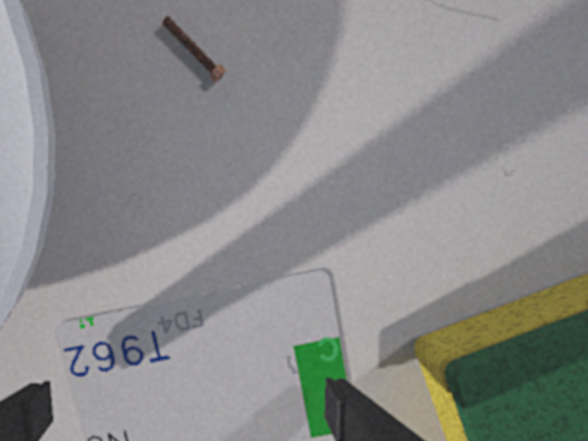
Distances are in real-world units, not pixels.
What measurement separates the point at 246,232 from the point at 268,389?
50 millimetres

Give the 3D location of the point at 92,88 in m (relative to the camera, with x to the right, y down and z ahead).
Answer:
(-0.058, -0.037, 0.125)

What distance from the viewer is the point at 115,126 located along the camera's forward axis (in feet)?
0.415

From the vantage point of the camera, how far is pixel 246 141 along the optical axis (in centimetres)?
13.2

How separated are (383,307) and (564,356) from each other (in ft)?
0.150

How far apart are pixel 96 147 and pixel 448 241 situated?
10.8cm

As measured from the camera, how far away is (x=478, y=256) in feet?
0.473

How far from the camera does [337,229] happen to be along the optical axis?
13.7 cm

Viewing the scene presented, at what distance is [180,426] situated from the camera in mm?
133

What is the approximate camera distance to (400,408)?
144 mm

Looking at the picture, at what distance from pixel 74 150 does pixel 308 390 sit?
0.102m

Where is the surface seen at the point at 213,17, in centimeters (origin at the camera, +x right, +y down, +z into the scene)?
(-2.3, -5.6, 12.9)

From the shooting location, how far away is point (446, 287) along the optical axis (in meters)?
0.143

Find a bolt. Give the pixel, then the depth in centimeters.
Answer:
[195,50], 12.5 centimeters

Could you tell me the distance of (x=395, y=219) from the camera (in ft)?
0.459
